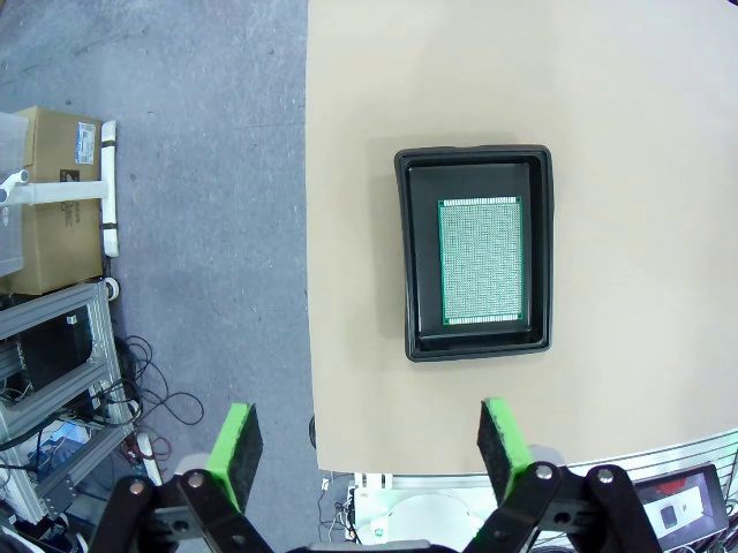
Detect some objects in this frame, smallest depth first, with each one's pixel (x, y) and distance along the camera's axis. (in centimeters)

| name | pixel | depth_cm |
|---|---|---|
| black plastic tray | [424, 176] | 36.7 |
| green perforated circuit board | [481, 248] | 38.0 |
| white pipe | [45, 192] | 96.1 |
| aluminum frame | [72, 294] | 109.6 |
| cardboard box | [61, 241] | 109.9 |
| white pipe | [108, 130] | 120.8 |

